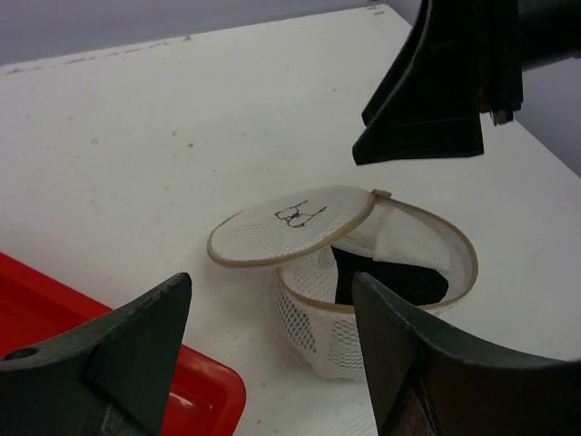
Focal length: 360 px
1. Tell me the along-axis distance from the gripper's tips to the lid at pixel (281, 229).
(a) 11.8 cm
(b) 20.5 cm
(a)
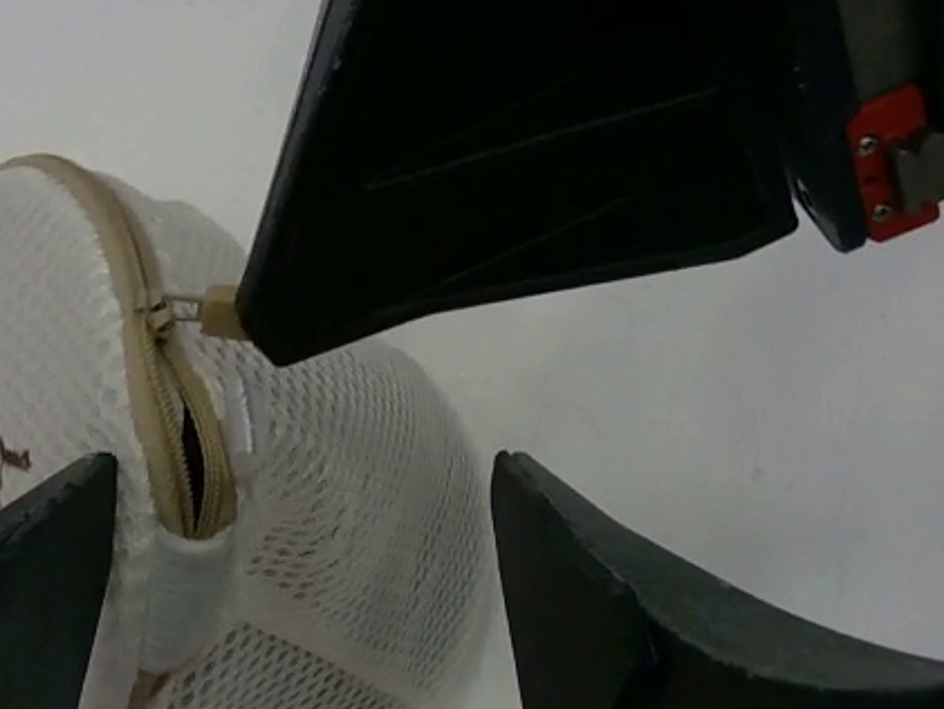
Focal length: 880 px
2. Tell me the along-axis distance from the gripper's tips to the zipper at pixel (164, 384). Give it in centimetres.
0.8 cm.
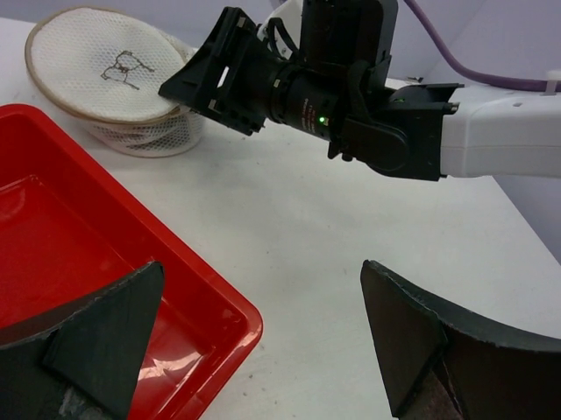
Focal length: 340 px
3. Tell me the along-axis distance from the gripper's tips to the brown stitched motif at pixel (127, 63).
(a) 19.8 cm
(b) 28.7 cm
(b)
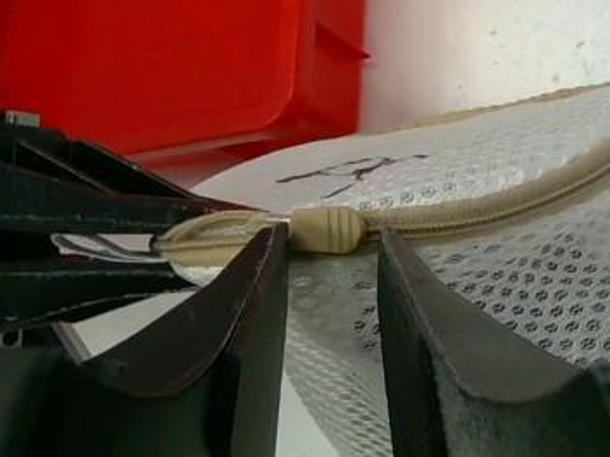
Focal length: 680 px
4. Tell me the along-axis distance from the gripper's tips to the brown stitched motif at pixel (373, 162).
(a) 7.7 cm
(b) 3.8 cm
(b)
